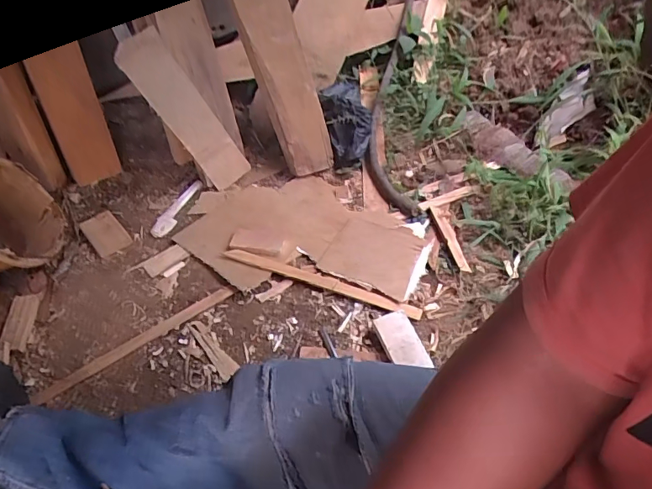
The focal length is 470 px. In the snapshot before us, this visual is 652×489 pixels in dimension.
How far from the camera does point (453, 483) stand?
0.302 meters

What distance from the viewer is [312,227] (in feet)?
3.323

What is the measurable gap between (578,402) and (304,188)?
86.0cm

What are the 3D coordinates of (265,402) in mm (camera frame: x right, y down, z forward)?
(-66, 171, 504)

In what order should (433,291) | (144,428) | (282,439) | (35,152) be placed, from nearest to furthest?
1. (282,439)
2. (144,428)
3. (433,291)
4. (35,152)

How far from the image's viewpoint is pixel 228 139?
109.1 cm

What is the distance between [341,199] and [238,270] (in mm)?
300

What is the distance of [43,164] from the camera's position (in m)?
1.098

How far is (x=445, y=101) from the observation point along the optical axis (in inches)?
49.43

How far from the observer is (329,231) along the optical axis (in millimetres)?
1014

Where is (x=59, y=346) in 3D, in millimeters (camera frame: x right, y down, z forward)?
(-491, 188, 859)

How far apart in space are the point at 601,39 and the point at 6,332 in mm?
1440

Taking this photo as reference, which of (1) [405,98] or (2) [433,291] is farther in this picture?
(1) [405,98]

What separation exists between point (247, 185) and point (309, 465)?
0.785 meters

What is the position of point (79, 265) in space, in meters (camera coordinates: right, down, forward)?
(-0.515, 0.045, 0.975)

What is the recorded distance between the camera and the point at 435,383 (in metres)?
0.319

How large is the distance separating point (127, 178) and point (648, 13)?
47.54 inches

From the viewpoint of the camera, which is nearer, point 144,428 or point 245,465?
point 245,465

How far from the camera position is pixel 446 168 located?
3.675ft

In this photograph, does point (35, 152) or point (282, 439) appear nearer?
point (282, 439)

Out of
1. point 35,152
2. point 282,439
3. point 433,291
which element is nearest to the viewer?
point 282,439

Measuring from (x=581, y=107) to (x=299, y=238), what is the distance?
2.500 feet

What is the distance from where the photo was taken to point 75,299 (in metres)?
0.924
